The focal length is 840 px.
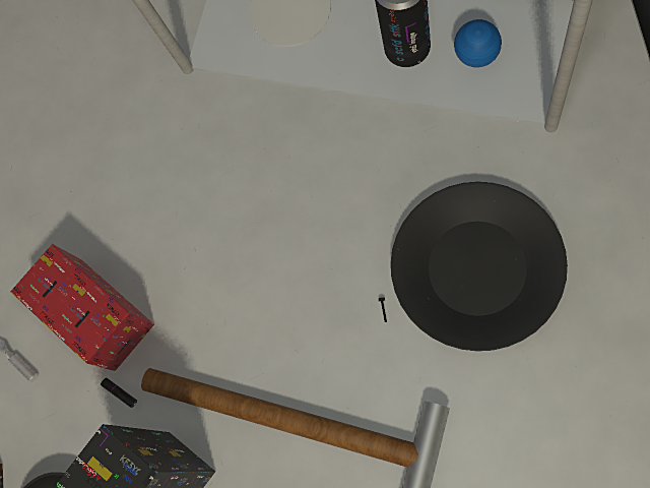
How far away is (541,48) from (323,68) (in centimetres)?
24.7

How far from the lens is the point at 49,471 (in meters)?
0.908

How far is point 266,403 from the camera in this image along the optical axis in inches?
34.23

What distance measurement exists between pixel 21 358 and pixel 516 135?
0.606 metres

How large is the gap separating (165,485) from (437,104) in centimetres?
49.6

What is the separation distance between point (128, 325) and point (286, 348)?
169 millimetres

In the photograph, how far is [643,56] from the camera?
921 mm

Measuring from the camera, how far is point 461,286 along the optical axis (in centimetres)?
88.4

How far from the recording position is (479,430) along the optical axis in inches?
33.39

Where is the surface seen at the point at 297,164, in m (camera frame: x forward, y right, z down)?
(0.954, -0.032, -0.091)

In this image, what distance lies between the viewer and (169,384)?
0.885 m

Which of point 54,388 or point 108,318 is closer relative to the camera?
point 108,318

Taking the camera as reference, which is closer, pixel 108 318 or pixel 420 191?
pixel 108 318

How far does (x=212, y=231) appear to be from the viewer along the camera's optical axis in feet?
3.114

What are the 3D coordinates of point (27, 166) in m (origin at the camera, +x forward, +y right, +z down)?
(1.008, -0.357, -0.093)

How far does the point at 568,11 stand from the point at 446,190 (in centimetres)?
25.4

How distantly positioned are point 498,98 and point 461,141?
63 mm

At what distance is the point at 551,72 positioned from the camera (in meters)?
0.927

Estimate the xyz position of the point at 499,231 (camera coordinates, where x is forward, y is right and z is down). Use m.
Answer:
(0.893, 0.186, -0.014)

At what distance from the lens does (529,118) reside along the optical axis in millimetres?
918
